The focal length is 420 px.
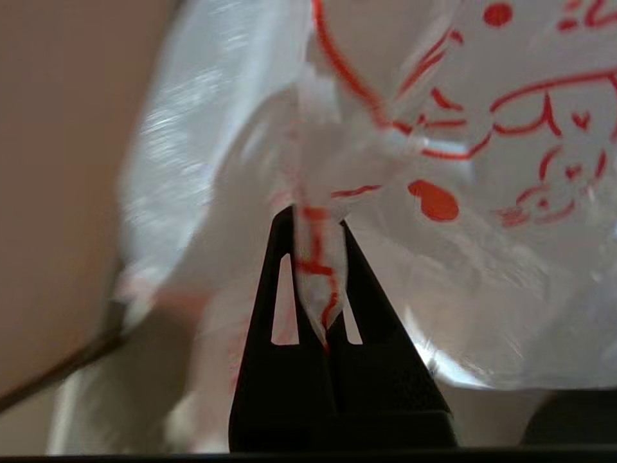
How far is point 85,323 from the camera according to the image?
0.442 meters

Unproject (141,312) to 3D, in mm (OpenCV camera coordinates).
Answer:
(-203, 98, 488)

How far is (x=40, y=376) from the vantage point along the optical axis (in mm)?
421

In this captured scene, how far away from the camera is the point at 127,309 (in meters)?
0.483

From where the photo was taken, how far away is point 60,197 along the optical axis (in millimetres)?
344

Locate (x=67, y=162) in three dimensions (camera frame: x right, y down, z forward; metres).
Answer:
(-0.203, -0.058, 0.334)

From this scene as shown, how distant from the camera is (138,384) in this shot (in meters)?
0.509

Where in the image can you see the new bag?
(436,193)

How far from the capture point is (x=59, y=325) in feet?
1.340

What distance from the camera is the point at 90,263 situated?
0.403 metres

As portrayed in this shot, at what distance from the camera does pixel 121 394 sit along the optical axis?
526mm
